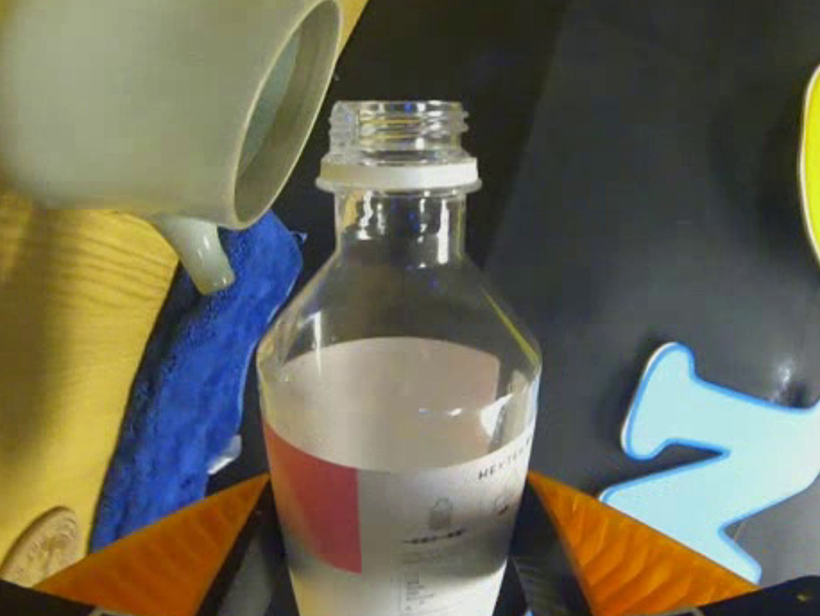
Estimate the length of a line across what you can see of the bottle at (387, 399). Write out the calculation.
True size ≈ 5.2 cm
Endpoints: (260, 399), (538, 399)
Size in the image = 538 - 260 = 278 px
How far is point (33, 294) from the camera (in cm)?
11.0
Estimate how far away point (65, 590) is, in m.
0.070
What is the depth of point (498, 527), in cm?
10.2
